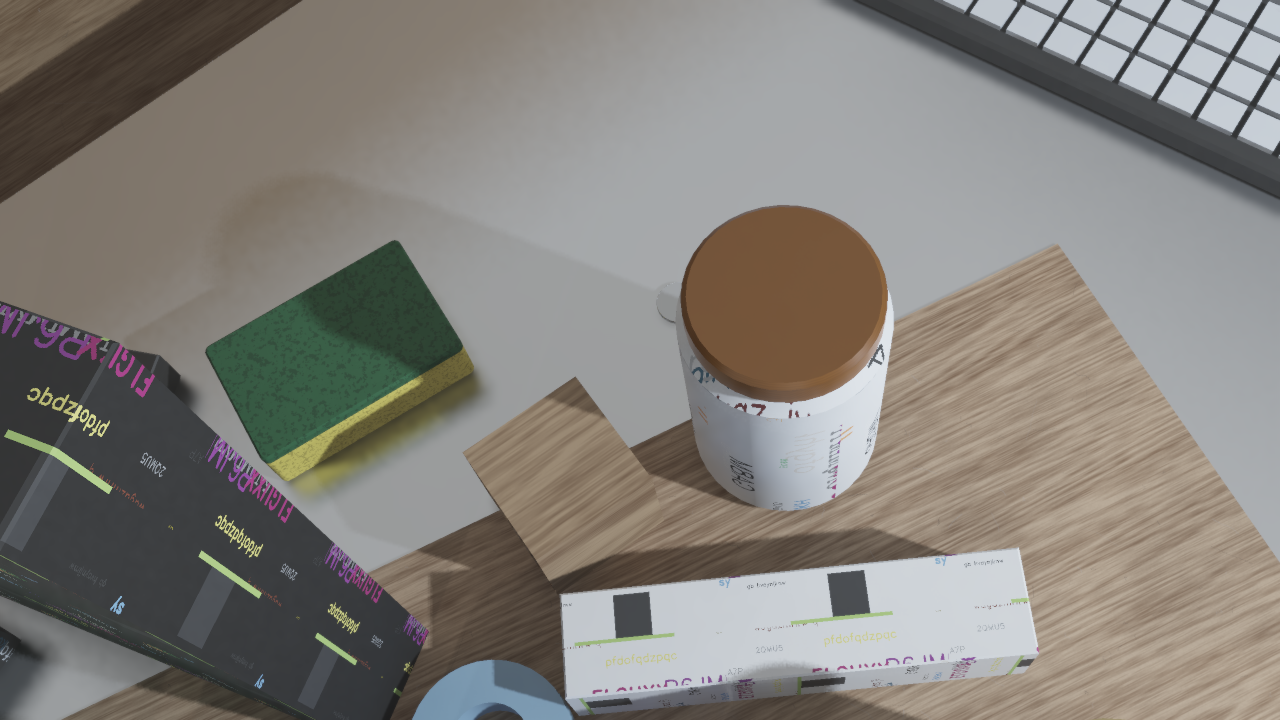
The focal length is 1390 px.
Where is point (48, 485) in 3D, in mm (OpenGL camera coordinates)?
(-129, -27, -303)

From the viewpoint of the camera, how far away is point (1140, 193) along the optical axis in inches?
24.75

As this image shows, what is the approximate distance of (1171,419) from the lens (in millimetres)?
584

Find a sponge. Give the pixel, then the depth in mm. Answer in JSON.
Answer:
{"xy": [338, 361], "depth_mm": 601}

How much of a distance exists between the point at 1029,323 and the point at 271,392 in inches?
12.98

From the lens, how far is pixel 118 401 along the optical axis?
1.044ft

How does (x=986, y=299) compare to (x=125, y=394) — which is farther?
(x=986, y=299)

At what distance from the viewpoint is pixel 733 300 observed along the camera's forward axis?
1.572ft

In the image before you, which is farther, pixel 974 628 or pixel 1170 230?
pixel 1170 230

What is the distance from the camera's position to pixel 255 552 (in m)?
0.406

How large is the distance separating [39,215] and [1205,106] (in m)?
0.553

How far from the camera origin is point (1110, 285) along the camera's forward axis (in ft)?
2.009

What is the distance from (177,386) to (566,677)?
241mm

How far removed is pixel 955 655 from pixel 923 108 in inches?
10.61

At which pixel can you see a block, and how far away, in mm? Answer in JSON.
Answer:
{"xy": [566, 484], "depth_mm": 541}

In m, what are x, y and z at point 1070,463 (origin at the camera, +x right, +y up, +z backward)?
(0.179, -0.043, -0.581)

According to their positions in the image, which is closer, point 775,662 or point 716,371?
point 716,371

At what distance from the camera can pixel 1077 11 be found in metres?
0.651

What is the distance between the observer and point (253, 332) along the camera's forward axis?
0.611m
